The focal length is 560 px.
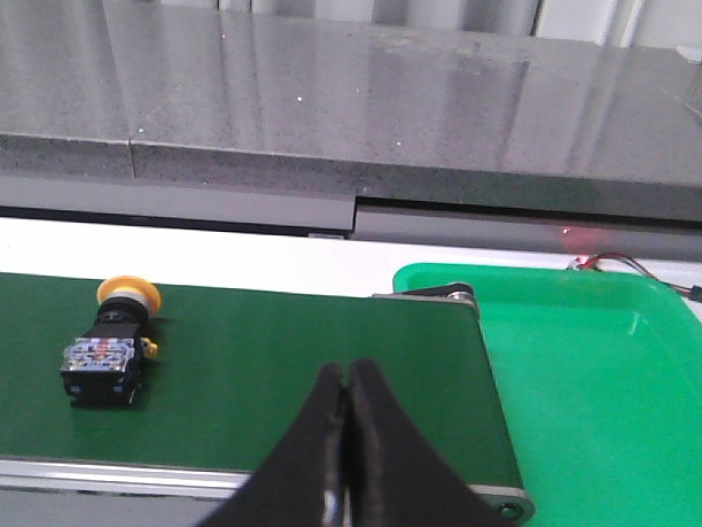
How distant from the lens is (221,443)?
11.89 inches

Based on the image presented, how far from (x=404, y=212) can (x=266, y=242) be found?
14.8 centimetres

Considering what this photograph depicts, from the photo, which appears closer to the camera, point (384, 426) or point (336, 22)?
point (384, 426)

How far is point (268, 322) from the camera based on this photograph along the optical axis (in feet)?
1.253

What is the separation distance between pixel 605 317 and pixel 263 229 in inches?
13.75

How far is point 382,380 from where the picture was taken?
10.1 cm

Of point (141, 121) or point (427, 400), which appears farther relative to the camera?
point (141, 121)

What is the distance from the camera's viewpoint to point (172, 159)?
548 millimetres

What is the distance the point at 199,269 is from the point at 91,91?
27.0 centimetres

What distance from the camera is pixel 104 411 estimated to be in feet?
1.023

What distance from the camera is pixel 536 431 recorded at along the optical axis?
410mm

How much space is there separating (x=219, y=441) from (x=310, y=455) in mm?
244

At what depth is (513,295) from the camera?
527mm

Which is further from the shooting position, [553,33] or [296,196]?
[553,33]

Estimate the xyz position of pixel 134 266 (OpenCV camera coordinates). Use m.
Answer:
(-0.205, 0.003, 0.536)

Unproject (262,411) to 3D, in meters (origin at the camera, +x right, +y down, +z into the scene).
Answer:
(-0.050, 0.083, 0.321)

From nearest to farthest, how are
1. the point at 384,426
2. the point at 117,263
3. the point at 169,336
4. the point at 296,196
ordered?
the point at 384,426, the point at 169,336, the point at 117,263, the point at 296,196

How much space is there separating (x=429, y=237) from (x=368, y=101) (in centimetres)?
20.3

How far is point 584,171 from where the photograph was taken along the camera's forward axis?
0.573 m

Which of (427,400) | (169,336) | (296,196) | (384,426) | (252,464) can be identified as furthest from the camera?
(296,196)

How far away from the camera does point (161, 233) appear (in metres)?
0.584

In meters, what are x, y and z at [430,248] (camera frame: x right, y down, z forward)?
(0.086, -0.016, 0.607)

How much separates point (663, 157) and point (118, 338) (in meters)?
0.583
